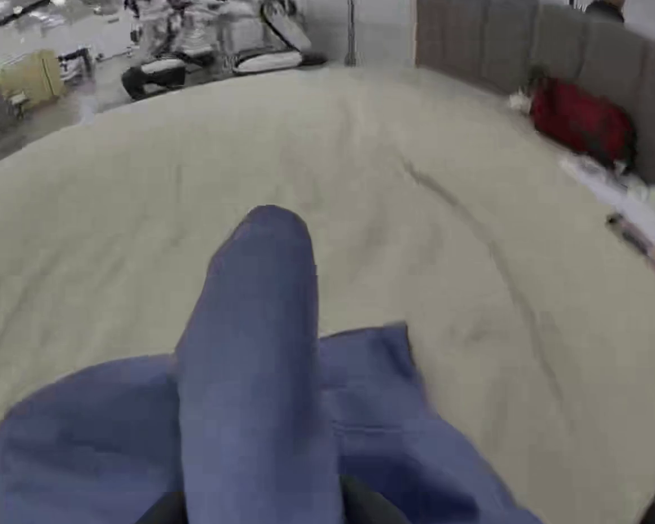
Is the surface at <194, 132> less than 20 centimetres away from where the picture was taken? no
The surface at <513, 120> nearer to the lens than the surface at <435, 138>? no
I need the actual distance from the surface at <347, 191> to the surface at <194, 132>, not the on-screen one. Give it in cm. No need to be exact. about 29 centimetres
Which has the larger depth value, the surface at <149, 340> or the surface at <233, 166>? the surface at <233, 166>
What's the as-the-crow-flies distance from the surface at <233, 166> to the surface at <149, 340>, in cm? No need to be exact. about 23 centimetres
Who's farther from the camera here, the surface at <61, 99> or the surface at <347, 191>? the surface at <61, 99>
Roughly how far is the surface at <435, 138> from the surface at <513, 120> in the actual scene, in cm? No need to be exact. about 32 centimetres
